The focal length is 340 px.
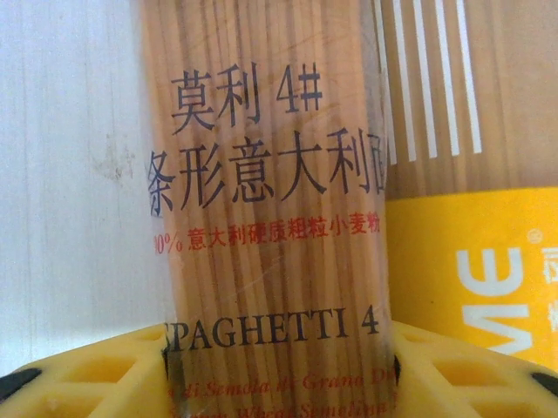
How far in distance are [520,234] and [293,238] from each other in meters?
0.062

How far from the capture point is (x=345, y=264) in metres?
0.070

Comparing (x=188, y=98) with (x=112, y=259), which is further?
(x=112, y=259)

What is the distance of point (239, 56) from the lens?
0.230 ft

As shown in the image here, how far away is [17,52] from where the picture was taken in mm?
116

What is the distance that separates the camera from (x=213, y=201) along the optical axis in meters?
0.071

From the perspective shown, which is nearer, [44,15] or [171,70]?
[171,70]

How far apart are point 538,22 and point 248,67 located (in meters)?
0.081

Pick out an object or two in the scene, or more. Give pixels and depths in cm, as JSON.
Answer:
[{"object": "yellow pasta pack", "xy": [471, 270], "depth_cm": 9.0}, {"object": "long brown spaghetti pack", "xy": [270, 174], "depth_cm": 7.1}]

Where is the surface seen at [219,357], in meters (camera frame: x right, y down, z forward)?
(-0.012, 0.031, 0.071)

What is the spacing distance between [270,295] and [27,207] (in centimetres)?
9.4

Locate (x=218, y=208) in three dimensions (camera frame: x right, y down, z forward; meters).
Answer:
(-0.013, 0.000, 0.071)

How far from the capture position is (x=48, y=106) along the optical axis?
0.116 m

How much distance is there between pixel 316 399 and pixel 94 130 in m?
0.107

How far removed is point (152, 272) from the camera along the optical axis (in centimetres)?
11.3

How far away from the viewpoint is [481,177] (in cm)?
9.4

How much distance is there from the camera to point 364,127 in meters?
0.070
